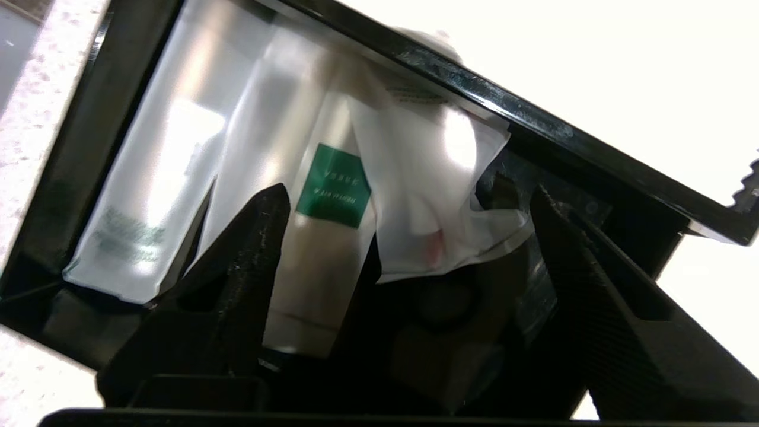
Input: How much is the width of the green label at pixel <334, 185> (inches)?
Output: The estimated width of the green label at pixel <334, 185> is 1.0 in.
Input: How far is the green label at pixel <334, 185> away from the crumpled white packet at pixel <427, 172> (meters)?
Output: Going straight from the green label at pixel <334, 185> to the crumpled white packet at pixel <427, 172> covers 0.036 m.
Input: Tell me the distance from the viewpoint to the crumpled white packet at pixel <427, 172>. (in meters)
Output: Along the camera's viewing axis, the crumpled white packet at pixel <427, 172> is 0.140 m out.
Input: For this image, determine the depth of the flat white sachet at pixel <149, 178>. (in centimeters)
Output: Relative to the camera, the flat white sachet at pixel <149, 178> sits at a depth of 15.1 cm.
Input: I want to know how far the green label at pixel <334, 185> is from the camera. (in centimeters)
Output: From the lens, the green label at pixel <334, 185> is about 15.0 cm away.
